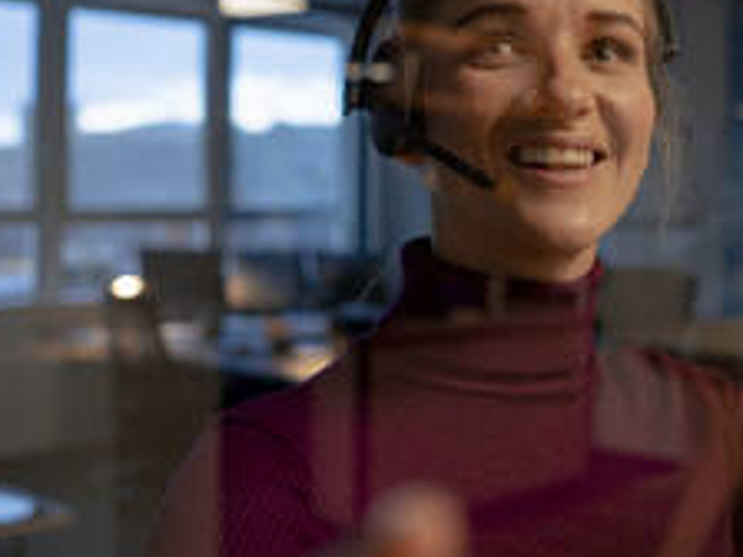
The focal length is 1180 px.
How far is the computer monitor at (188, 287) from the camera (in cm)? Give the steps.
Edge pixels: (143, 287), (224, 287)
Physical size ≈ 25.6 cm
Size in pixels = 224 − 143 = 81 px
Depth = focal length × physical size / size in pixels = 1180 × 25.6 / 81 = 372.9 cm
